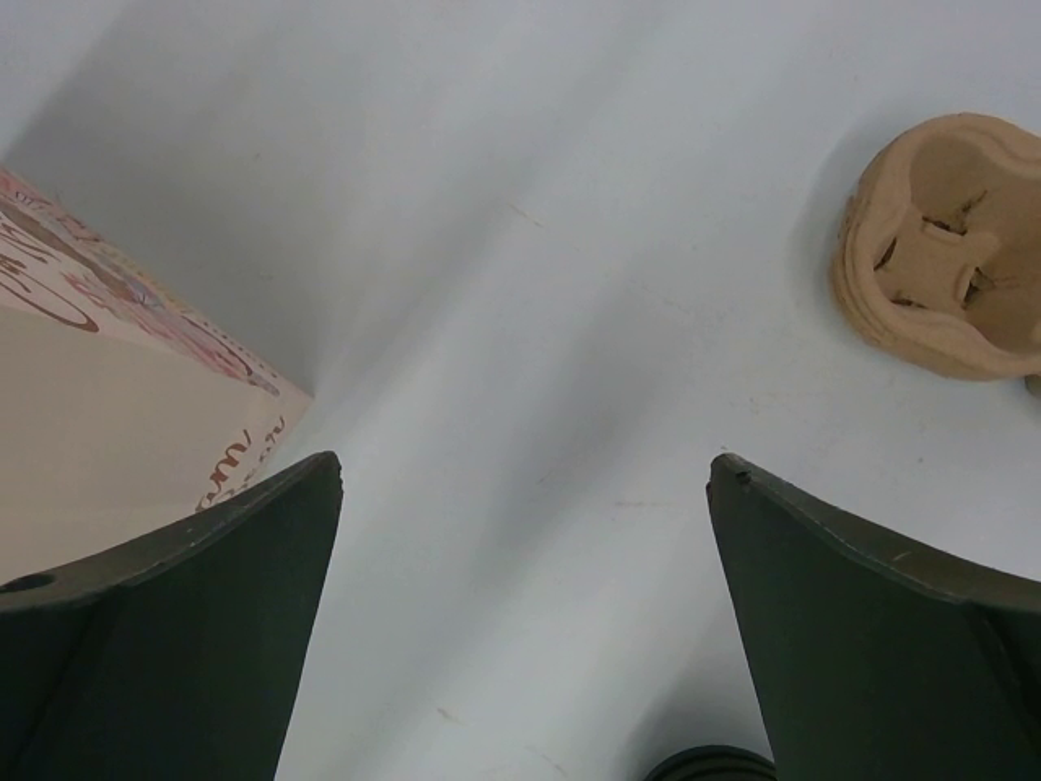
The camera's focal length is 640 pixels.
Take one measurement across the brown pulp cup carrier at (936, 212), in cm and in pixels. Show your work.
Actual size ≈ 10.8 cm
Edge pixels: (936, 119), (936, 371)
Size in pixels = 371 - 119 = 252 px
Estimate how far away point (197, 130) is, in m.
0.34
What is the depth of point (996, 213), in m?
0.29
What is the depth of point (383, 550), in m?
0.32
